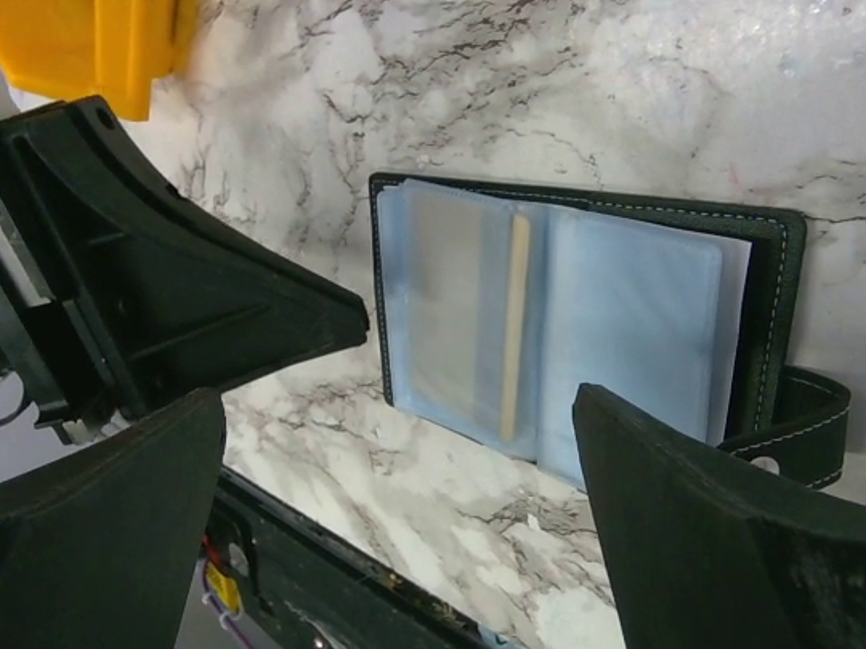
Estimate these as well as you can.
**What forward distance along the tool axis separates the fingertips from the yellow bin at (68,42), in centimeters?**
26.2

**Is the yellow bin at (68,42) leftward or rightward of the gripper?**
left

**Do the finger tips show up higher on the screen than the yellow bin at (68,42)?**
no

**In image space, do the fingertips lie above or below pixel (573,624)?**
above

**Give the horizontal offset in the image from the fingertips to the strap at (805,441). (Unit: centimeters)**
right: 9.4

